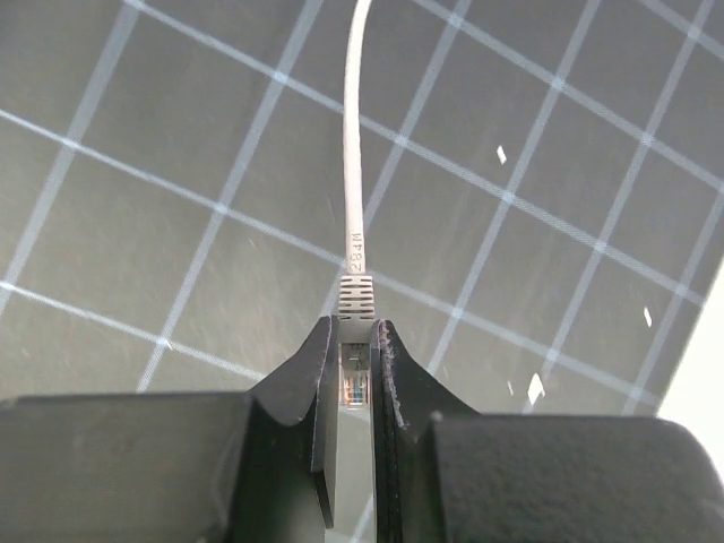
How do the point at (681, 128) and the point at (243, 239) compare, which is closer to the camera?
the point at (243, 239)
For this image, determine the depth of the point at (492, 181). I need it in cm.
37.9 centimeters
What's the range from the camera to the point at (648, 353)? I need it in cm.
43.0 centimeters
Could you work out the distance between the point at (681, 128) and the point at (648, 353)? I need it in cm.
21.8 centimeters
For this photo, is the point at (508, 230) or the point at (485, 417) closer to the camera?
the point at (485, 417)
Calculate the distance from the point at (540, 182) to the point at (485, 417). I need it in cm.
39.5 centimeters
